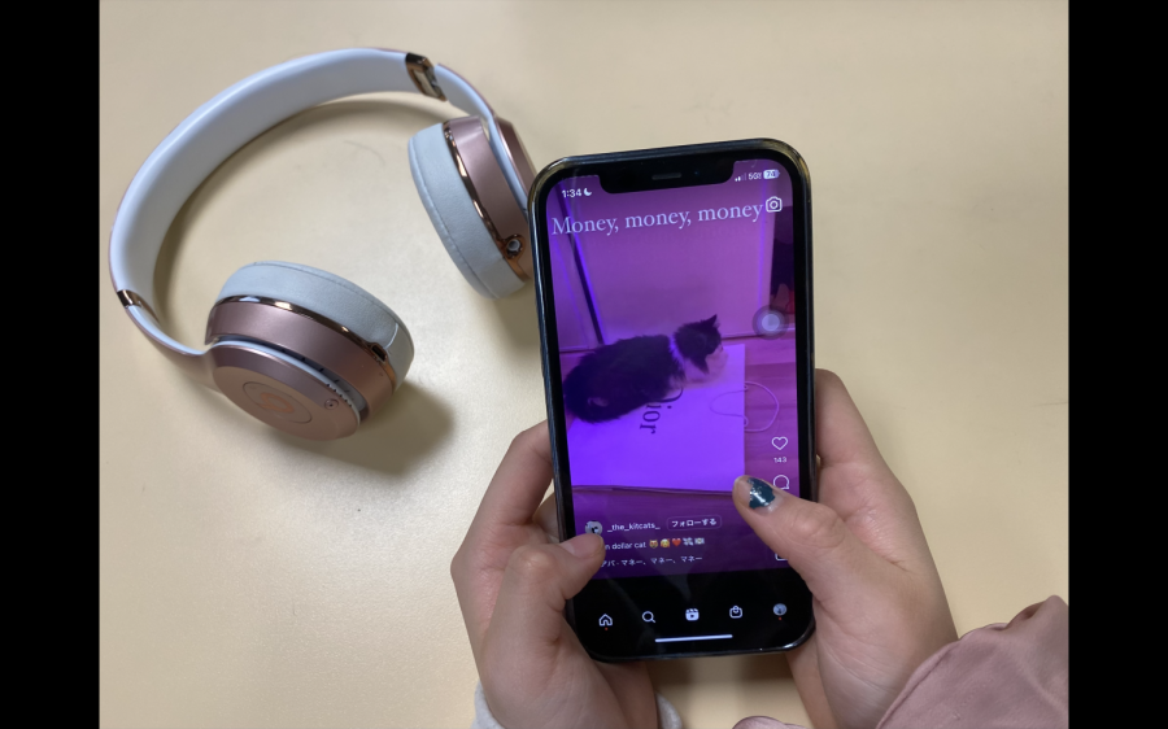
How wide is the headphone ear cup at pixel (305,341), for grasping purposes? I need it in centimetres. The headphone ear cup at pixel (305,341) measures 6.6 cm across.
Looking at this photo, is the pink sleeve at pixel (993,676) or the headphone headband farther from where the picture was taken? Of the pink sleeve at pixel (993,676) and the headphone headband, the one sitting further away is the headphone headband.
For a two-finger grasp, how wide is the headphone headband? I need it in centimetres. The headphone headband is approximately 13.6 cm in width.
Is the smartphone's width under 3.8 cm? No
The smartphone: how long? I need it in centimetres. End to end, the smartphone spans about 15.9 cm.
